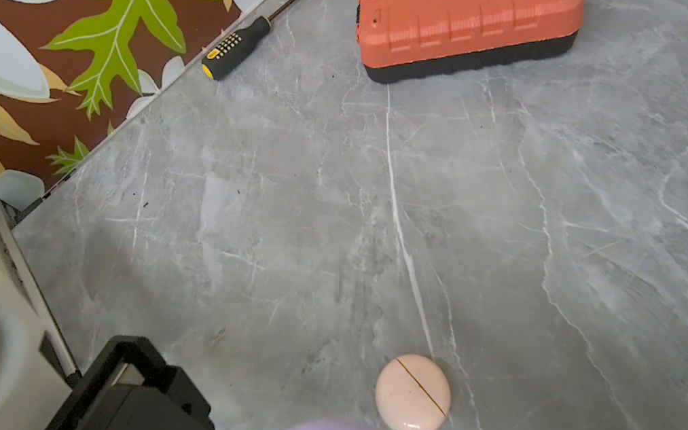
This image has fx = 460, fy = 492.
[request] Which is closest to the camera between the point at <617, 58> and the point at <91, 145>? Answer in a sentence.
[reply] Of the point at <617, 58> and the point at <91, 145>, the shallower in depth is the point at <617, 58>.
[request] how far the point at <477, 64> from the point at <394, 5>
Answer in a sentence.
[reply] The estimated distance from the point at <394, 5> to the point at <477, 64> is 9.2 centimeters.
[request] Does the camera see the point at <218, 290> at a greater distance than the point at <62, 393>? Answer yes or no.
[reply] yes
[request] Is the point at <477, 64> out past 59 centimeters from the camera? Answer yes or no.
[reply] no
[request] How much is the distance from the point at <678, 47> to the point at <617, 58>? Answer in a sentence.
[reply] A string stretched from the point at <678, 47> to the point at <617, 58> would measure 4.5 centimeters.
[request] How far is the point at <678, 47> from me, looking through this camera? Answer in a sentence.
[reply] The distance from the camera to the point at <678, 47> is 40.6 centimeters.
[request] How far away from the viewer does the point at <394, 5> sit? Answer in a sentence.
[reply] The z-distance from the camera to the point at <394, 5> is 43.1 centimeters.
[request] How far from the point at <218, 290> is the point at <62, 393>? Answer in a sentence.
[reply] The distance of the point at <62, 393> from the point at <218, 290> is about 25.6 centimeters.
